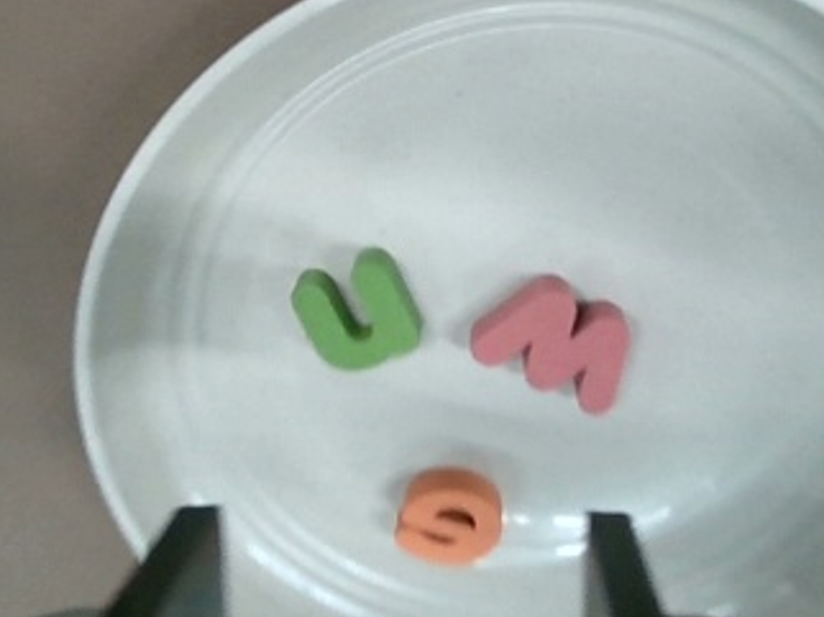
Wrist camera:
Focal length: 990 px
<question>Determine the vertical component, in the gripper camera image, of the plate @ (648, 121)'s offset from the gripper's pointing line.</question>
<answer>0.071 meters up</answer>
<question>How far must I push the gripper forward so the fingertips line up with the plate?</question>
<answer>0.051 meters</answer>
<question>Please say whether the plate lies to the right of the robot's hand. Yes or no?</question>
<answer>yes</answer>
